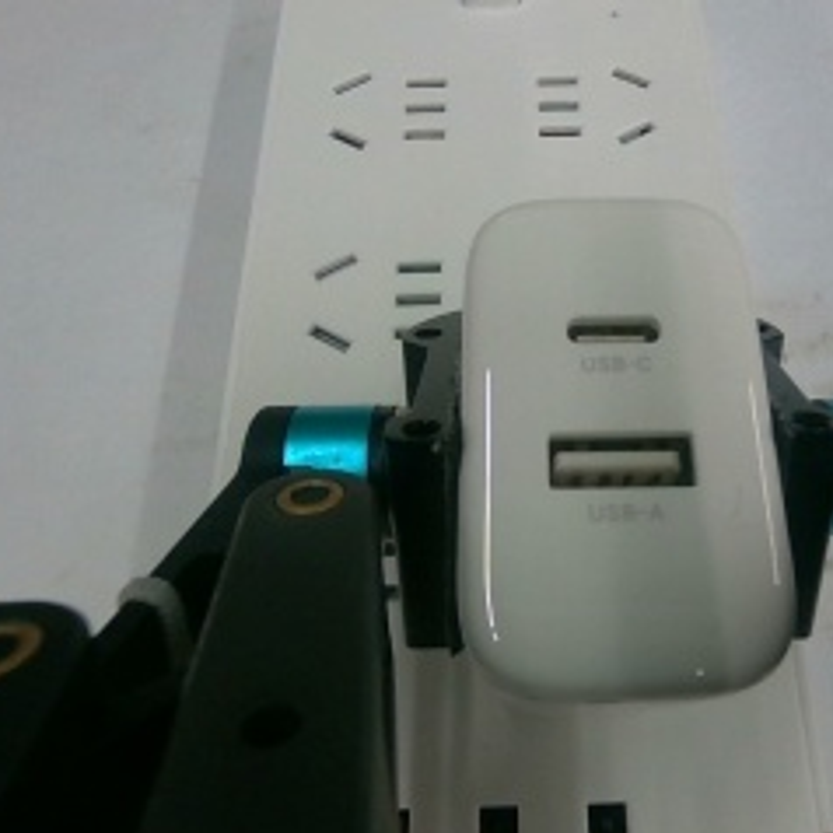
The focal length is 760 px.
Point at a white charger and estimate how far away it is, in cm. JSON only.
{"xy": [624, 561], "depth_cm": 7.7}
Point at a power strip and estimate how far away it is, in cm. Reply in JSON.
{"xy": [467, 110], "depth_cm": 14.3}
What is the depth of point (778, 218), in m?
0.170
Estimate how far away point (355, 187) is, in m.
0.136
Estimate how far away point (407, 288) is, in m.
0.128
